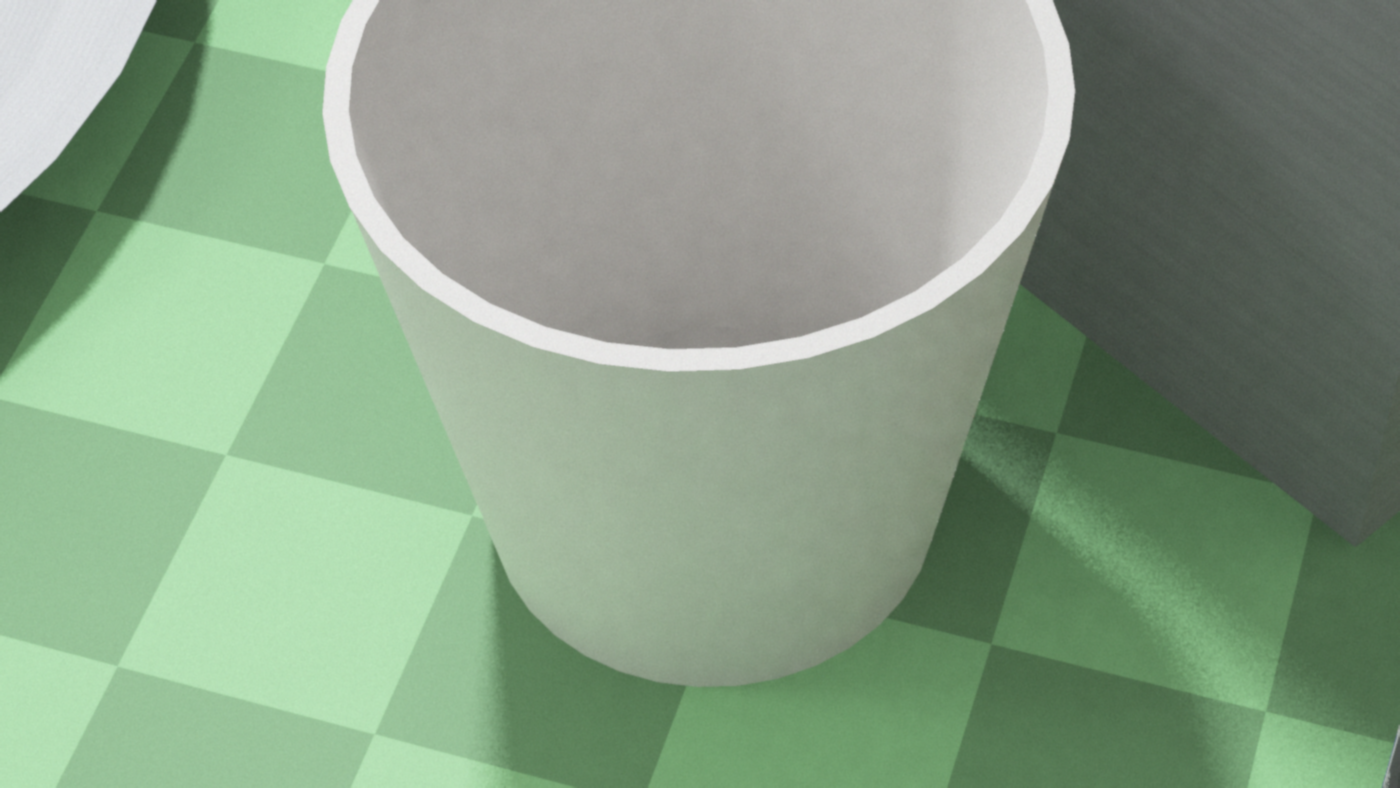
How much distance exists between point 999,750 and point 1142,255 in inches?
2.83

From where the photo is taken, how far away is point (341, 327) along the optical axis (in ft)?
1.47

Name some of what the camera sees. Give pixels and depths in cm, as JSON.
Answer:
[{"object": "cup", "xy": [703, 242], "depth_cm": 43.1}]

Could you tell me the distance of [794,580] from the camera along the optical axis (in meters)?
0.38

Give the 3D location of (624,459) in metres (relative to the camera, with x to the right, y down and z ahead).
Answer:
(-0.009, 0.008, 0.354)

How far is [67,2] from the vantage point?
1.544ft

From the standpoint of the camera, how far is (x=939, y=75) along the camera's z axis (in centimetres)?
39.2

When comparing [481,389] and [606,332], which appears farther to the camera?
[606,332]

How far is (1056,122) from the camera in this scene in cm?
35.6

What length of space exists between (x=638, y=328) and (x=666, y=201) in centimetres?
2.3

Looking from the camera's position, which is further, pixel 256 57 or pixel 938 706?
pixel 256 57

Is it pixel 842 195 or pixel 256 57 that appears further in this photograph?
pixel 256 57

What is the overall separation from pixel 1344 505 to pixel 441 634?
0.12m

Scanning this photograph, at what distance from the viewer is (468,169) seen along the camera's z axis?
40.0 centimetres

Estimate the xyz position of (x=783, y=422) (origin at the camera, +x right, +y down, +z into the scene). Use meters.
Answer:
(0.009, 0.003, 0.347)

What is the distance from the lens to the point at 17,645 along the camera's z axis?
1.363 ft

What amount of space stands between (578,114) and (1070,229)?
0.07m

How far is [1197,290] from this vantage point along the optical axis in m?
0.41
